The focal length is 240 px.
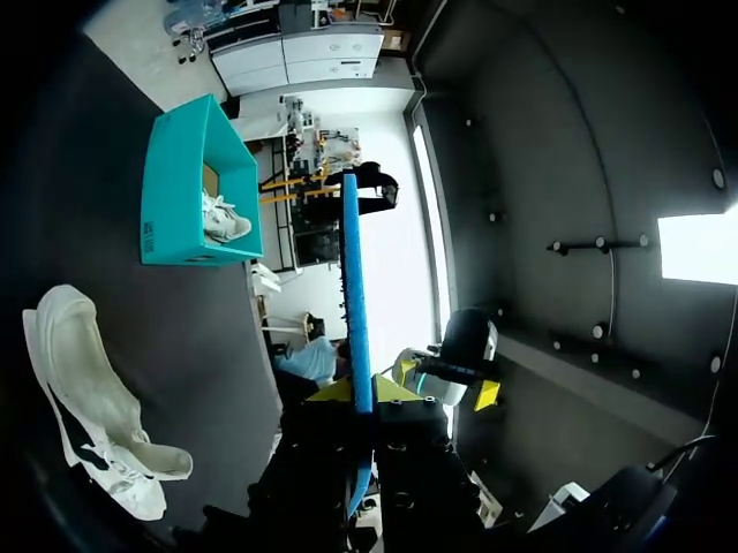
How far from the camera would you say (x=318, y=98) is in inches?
100.06

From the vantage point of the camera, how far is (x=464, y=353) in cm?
32.1

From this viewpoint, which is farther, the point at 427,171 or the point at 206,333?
the point at 427,171

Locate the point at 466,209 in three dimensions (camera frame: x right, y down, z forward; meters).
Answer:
(1.375, -1.011, 3.059)

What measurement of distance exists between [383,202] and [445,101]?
2319mm

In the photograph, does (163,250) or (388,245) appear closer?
(163,250)

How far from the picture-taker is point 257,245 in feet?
2.084

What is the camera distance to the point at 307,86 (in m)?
2.285

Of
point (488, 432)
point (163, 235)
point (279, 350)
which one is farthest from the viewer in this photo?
point (488, 432)

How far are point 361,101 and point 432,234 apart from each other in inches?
86.87

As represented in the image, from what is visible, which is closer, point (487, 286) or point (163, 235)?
point (163, 235)

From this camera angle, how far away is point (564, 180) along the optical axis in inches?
63.16

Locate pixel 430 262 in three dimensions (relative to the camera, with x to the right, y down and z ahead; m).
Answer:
(0.921, -0.291, 3.420)

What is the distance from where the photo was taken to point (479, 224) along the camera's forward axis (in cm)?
308.0

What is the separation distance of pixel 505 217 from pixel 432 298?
1.557m

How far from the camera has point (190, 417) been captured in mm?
322

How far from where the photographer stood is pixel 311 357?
2.079m

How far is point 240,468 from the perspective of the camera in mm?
420

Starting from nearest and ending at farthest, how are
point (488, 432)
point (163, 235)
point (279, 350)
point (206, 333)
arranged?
point (163, 235) < point (206, 333) < point (279, 350) < point (488, 432)

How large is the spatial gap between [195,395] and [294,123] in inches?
130.52

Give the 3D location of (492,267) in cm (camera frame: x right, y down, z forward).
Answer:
(179.4, -20.6, 313.5)

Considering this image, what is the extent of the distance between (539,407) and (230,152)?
3622 millimetres

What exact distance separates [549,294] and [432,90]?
10.413ft
